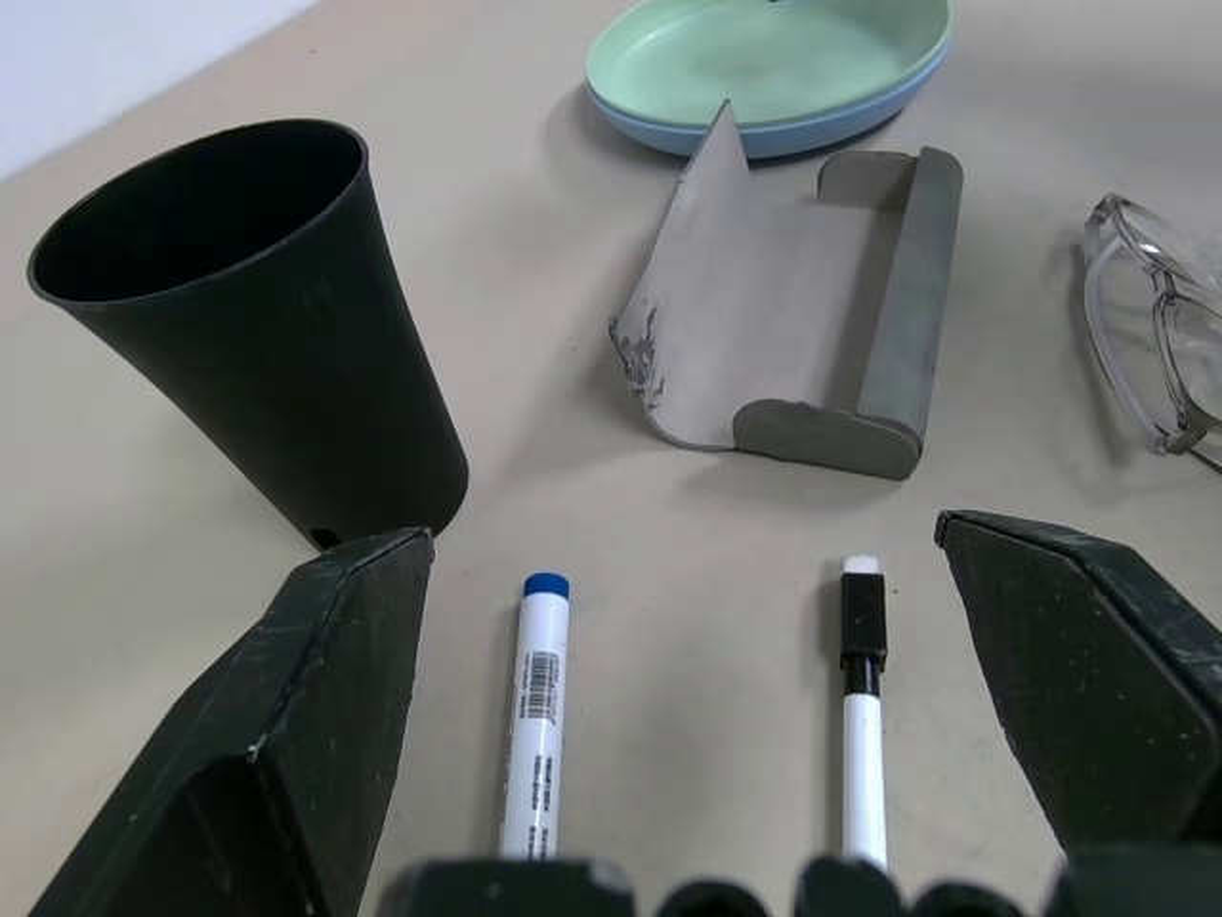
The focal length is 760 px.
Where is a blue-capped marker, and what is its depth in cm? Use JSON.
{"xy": [537, 717], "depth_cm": 17.8}
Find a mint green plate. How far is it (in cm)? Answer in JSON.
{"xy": [787, 58], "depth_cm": 40.2}
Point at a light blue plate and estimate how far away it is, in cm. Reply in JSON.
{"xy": [783, 138], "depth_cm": 33.1}
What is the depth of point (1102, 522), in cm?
20.3
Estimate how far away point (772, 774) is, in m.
0.177
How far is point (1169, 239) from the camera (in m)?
0.254
